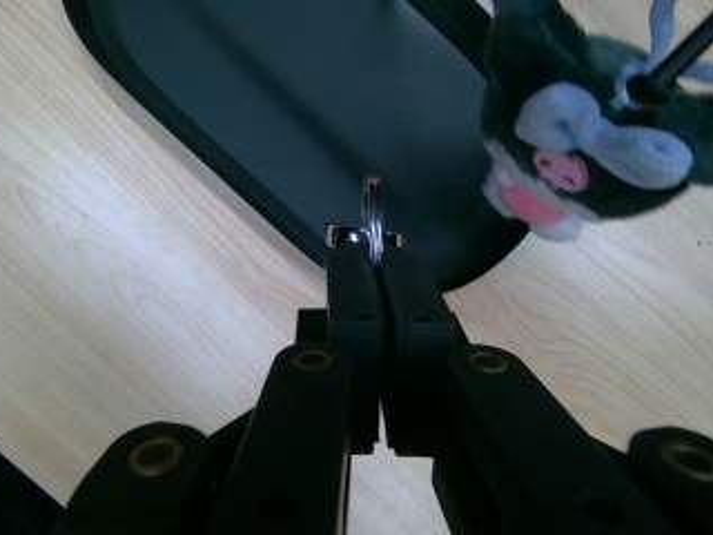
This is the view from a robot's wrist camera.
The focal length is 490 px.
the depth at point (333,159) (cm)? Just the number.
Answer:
28
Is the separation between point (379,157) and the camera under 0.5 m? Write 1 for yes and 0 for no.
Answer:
1
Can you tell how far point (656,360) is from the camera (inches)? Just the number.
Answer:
12
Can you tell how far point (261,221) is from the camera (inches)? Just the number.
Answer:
11
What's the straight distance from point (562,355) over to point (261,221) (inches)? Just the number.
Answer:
8
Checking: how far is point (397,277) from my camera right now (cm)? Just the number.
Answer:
10
